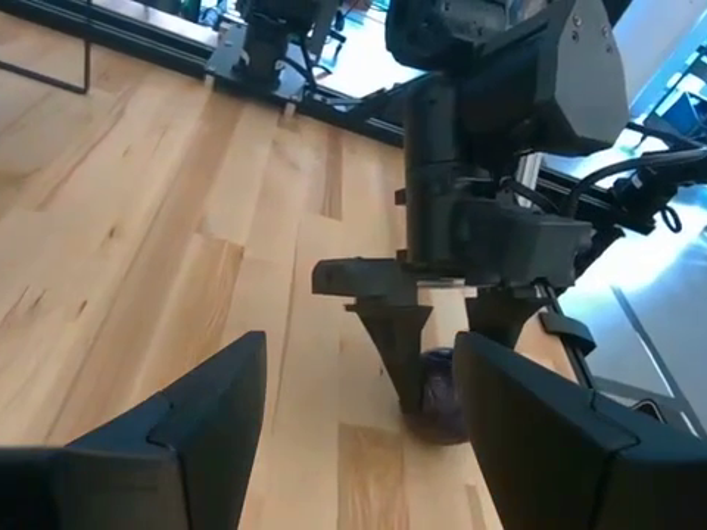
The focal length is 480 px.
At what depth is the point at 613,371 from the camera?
2080 mm

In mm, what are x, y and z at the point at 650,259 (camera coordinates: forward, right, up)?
(3052, 1837, 32)

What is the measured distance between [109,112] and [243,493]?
0.495m

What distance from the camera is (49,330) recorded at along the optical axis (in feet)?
0.932

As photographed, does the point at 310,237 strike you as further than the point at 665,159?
No

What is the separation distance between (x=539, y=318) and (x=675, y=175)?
15.23 inches

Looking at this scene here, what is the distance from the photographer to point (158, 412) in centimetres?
6.4

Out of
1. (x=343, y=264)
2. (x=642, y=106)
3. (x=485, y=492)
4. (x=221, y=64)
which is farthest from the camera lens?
(x=642, y=106)

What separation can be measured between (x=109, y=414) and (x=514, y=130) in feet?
0.891

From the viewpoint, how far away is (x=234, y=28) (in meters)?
0.658

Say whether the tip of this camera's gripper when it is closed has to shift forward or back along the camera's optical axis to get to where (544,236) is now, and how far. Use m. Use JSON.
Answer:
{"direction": "forward", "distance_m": 0.145}

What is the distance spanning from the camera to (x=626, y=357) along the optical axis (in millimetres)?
2192

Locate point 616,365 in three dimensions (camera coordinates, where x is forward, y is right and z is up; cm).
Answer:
(211.6, 113.4, -43.7)

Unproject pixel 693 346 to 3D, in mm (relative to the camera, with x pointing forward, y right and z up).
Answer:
(2473, 1701, -411)

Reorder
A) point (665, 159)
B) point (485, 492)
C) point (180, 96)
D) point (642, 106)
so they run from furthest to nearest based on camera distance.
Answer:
point (642, 106) > point (665, 159) > point (180, 96) > point (485, 492)

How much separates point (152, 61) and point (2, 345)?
0.442m

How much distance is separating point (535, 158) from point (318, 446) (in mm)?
509

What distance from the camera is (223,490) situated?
0.071 metres

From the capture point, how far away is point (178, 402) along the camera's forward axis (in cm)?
6.8

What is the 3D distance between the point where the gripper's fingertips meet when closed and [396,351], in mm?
188

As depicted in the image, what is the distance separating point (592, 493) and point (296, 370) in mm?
285

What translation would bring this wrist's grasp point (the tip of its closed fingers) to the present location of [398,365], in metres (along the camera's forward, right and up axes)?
(0.188, 0.024, -0.042)

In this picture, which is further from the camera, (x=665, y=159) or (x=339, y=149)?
(x=665, y=159)

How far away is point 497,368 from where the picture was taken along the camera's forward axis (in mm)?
87

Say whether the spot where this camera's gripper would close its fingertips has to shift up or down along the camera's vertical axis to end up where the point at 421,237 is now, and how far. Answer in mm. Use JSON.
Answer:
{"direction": "up", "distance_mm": 36}

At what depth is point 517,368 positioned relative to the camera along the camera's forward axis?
86 mm
